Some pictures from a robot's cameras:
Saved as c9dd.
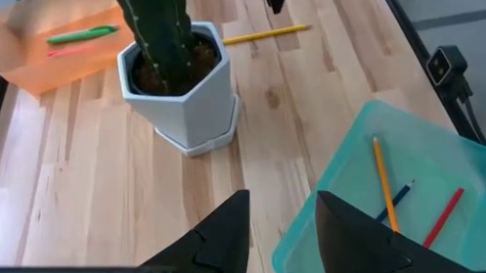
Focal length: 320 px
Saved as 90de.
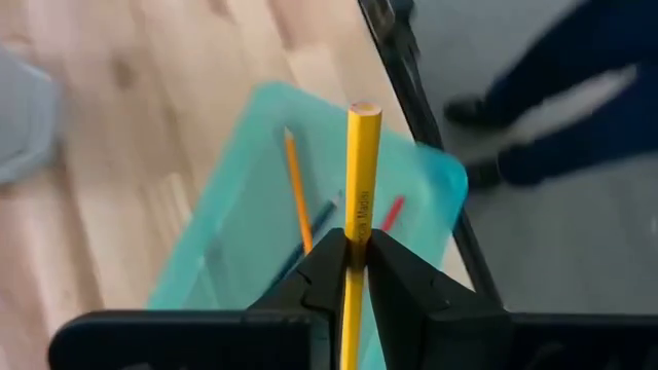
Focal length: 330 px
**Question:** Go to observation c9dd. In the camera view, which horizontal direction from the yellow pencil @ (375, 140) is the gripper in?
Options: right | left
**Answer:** left

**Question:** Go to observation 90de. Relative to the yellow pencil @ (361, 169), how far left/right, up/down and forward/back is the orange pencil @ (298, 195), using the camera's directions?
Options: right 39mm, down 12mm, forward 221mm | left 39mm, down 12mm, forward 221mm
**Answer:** left 39mm, down 12mm, forward 221mm

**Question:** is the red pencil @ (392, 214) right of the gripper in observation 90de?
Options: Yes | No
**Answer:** Yes

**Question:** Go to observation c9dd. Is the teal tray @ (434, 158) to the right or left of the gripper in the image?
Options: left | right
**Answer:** right

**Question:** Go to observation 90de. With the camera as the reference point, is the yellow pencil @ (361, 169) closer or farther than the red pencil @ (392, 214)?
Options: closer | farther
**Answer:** closer

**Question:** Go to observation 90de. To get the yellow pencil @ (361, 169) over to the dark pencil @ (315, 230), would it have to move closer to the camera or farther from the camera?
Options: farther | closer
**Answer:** farther

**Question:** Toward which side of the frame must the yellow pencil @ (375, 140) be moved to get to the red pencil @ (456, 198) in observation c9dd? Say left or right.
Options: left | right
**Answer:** right

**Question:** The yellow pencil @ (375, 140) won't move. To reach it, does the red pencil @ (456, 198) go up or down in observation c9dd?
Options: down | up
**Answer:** up

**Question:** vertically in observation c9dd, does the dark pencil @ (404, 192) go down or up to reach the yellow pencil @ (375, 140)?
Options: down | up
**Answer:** up

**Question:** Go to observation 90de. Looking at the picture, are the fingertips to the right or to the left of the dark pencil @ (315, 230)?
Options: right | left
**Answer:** right

